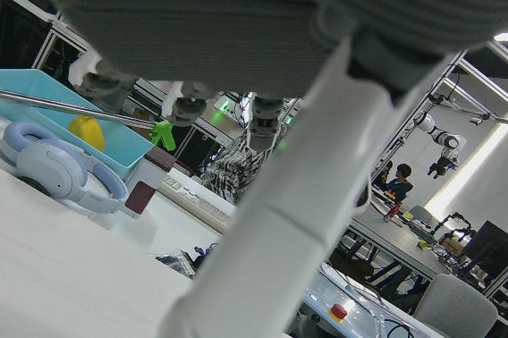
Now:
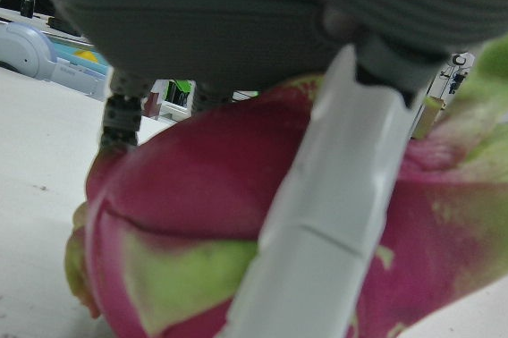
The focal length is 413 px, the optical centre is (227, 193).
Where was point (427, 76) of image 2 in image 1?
on the gripper
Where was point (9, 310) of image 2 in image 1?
out of view
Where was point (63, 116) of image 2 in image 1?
[110, 300]
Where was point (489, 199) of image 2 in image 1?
out of view
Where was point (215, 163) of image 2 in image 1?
out of view
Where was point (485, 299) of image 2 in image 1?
out of view
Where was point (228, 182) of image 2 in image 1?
out of view
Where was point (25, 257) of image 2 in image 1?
out of view
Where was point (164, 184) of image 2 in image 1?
out of view
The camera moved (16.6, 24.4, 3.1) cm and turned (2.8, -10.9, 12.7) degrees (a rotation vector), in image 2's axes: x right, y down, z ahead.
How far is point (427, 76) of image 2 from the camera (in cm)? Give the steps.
Same point in image 1: it moves with the camera, so can't triangulate
Estimated depth ≈ 7.2 cm
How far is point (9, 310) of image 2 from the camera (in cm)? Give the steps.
Same point in image 1: out of view, so can't triangulate
Estimated depth ≈ 16.7 cm
